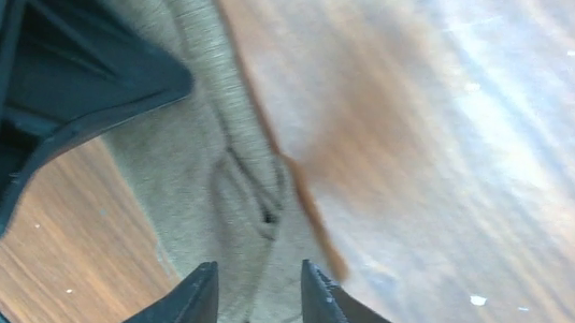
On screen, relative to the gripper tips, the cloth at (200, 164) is higher.
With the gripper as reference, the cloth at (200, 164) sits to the left.
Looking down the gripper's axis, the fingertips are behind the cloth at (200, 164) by 7.4 centimeters.
